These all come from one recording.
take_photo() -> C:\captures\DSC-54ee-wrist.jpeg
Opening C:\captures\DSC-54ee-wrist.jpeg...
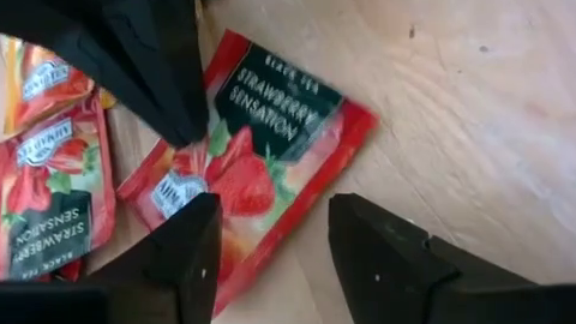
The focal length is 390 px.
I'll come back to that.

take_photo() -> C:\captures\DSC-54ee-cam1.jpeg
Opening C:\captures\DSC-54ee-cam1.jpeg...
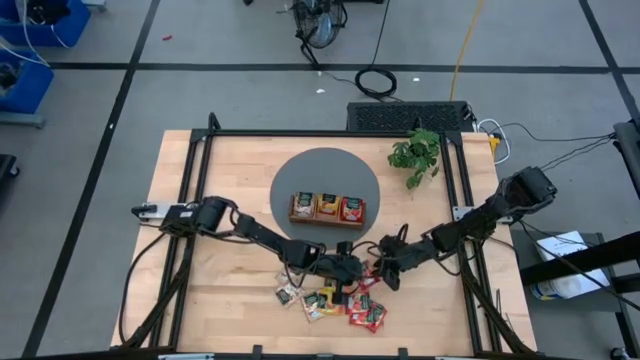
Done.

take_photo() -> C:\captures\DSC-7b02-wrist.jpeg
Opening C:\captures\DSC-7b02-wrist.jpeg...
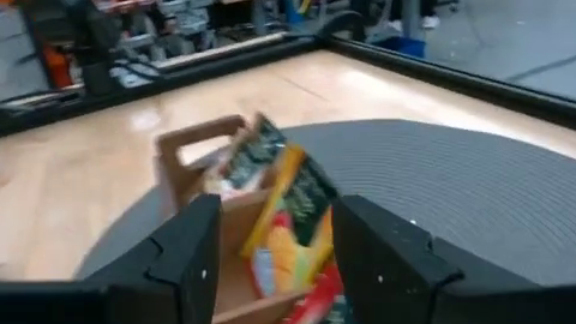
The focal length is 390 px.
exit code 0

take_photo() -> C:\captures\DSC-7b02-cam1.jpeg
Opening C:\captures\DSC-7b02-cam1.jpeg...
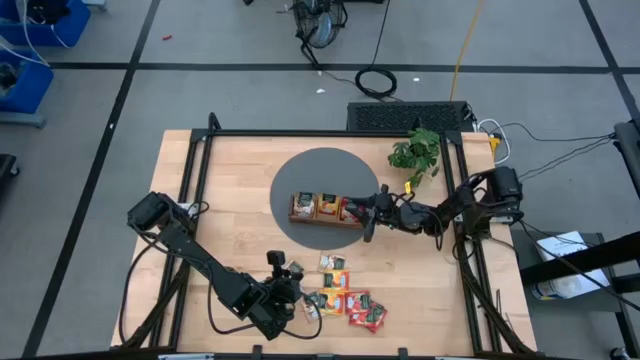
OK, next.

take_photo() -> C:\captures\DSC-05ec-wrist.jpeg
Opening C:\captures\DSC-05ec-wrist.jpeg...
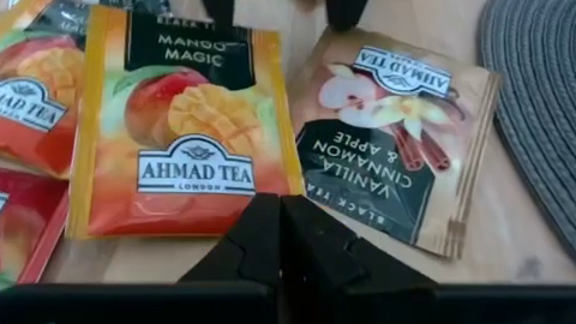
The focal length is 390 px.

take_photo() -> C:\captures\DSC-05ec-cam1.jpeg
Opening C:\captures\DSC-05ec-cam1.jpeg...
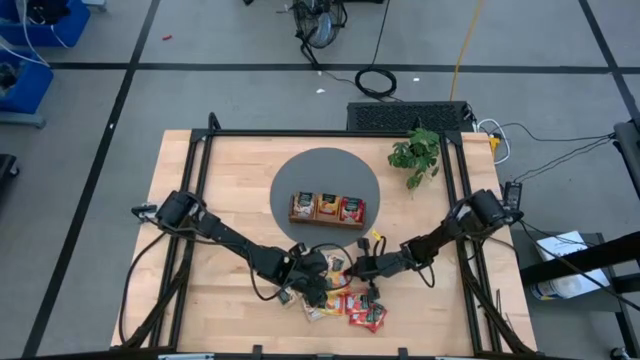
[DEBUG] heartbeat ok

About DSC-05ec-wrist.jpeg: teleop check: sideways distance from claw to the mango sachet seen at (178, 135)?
left by 1.1 inches
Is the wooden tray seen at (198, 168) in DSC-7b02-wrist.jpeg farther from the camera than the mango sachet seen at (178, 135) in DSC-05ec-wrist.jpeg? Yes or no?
yes
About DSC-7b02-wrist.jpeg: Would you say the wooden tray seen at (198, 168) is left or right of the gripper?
left
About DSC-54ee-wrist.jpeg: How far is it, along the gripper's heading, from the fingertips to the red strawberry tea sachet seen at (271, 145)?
0.3 inches
